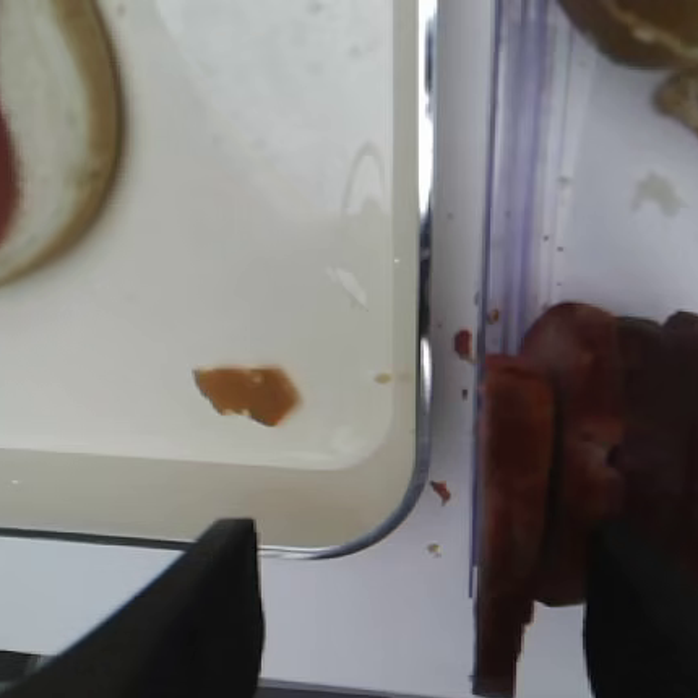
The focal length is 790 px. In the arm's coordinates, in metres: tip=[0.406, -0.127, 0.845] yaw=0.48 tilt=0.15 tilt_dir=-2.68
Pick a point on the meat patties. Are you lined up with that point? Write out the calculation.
Meat patties: at (611, 476)
Going straight down, the gripper lands at: (472, 380)
Offset right in the image ≈ 0.029 m
Offset up in the image ≈ 0.008 m, ignoring height (the point only appears below the landing spot because of the viewpoint)
Image right, in the arm's axes = (cos(yaw), sin(yaw)) = (cos(0.48), sin(0.48)) = (0.887, 0.462)
Image up, in the arm's axes = (-sin(yaw), cos(yaw)) = (-0.462, 0.887)
Move = offset right × image right + offset up × image up = 0.029 × (0.887, 0.462) + 0.008 × (-0.462, 0.887) = (0.022, 0.020) m
New position = tip + move = (0.406, -0.127) + (0.022, 0.020) = (0.428, -0.107) m
Distance to move = √(0.022² + 0.020²) = 0.030 m
Lined up (within 0.02 m)? 0.030 ≥ 0.02, so no
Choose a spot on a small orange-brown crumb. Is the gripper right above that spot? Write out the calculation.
Small orange-brown crumb: at (245, 392)
Going straight down, the gripper lands at: (472, 380)
Offset right in the image ≈ -0.056 m
Offset up in the image ≈ -0.005 m
Image right, in the arm's axes = (cos(yaw), sin(yaw)) = (cos(0.48), sin(0.48)) = (0.887, 0.462)
Image up, in the arm's axes = (-sin(yaw), cos(yaw)) = (-0.462, 0.887)
Move = offset right × image right + offset up × image up = -0.056 × (0.887, 0.462) + (-0.005) × (-0.462, 0.887) = (-0.047, -0.030) m
New position = tip + move = (0.406, -0.127) + (-0.047, -0.030) = (0.359, -0.157) m
Distance to move = √((-0.047)² + (-0.030)²) = 0.056 m
Lined up (within 0.02 m)? 0.056 ≥ 0.02, so no
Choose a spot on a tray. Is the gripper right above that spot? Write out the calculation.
Tray: at (228, 471)
Going straight down, the gripper lands at: (472, 380)
Offset right in the image ≈ -0.061 m
Offset up in the image ≈ -0.027 m
Image right, in the arm's axes = (cos(yaw), sin(yaw)) = (cos(0.48), sin(0.48)) = (0.887, 0.462)
Image up, in the arm's axes = (-sin(yaw), cos(yaw)) = (-0.462, 0.887)
Move = offset right × image right + offset up × image up = -0.061 × (0.887, 0.462) + (-0.027) × (-0.462, 0.887) = (-0.042, -0.052) m
New position = tip + move = (0.406, -0.127) + (-0.042, -0.052) = (0.364, -0.179) m
Distance to move = √((-0.042)² + (-0.052)²) = 0.067 m
Lined up (within 0.02 m)? 0.067 ≥ 0.02, so no
